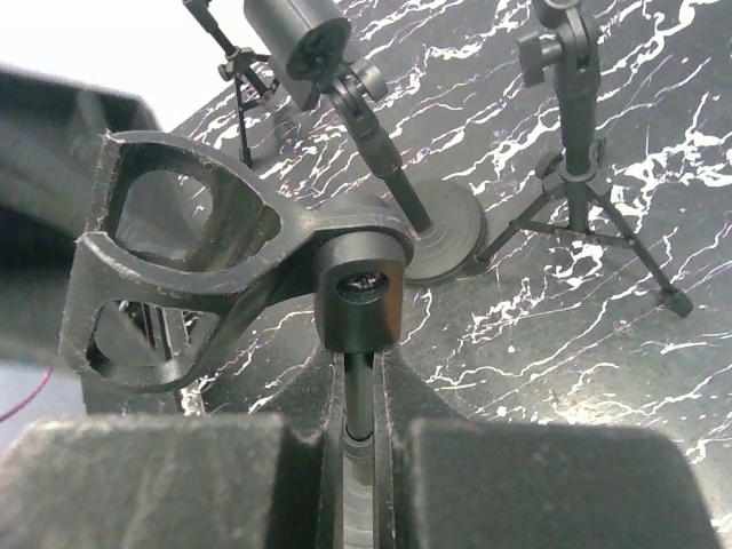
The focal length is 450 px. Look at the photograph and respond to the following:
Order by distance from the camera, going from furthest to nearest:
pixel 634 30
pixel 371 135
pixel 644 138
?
pixel 634 30 > pixel 644 138 > pixel 371 135

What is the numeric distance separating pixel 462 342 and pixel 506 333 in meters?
0.036

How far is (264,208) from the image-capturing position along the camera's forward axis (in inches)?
3.78

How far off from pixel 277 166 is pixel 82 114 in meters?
0.413

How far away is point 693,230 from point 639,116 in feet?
0.394

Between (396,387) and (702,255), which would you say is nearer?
(396,387)

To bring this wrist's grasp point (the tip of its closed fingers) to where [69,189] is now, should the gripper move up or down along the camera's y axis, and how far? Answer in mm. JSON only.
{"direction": "up", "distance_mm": 48}

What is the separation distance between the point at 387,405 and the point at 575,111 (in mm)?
219

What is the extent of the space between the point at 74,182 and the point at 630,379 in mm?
346

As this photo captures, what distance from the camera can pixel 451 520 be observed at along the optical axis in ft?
0.097

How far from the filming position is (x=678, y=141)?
36.9 cm

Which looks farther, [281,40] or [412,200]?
[412,200]

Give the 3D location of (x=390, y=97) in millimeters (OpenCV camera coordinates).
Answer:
(28, -213, 527)

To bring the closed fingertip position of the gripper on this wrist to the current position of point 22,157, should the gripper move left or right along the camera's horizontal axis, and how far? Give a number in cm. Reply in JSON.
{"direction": "left", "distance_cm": 10.3}

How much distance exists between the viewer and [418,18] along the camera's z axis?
564mm

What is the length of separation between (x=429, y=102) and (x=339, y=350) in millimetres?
452

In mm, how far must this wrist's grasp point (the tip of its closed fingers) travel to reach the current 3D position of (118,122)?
124

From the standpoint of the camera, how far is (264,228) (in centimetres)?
9.9

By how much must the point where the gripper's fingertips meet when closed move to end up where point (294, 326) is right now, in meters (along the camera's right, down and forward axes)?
(-0.071, 0.028, 0.303)

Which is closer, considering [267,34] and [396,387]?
[396,387]

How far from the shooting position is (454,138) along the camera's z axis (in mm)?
464

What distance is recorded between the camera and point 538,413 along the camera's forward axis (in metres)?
0.331

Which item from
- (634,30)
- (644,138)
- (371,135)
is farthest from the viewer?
(634,30)

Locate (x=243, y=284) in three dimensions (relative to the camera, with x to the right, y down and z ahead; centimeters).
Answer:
(-2.4, 0.1, 8.7)

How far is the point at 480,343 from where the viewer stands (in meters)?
0.369

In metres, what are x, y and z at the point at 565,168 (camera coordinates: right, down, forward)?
(0.130, -0.072, 0.291)

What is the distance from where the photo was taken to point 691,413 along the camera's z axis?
294mm
